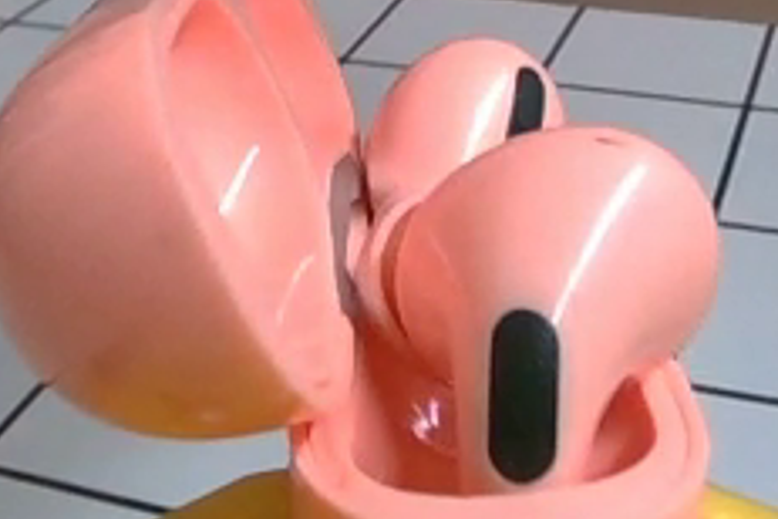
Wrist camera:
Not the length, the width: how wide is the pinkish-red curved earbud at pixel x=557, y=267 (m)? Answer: It's about 0.017 metres across.
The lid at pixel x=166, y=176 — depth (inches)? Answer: Maybe 2.3 inches.
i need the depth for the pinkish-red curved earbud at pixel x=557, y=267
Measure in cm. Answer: It's roughly 6.5 centimetres from the lens.
